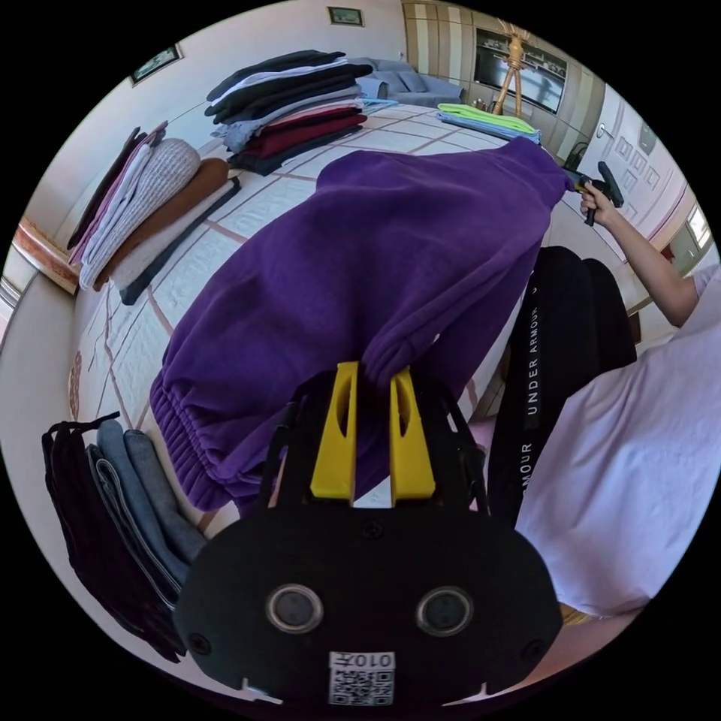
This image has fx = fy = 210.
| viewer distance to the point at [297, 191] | 13.3 in |
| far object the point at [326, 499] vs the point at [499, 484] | the point at [499, 484] |
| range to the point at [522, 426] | 10.9 in |
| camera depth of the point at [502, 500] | 10.2 in |
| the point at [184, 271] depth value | 12.4 in |
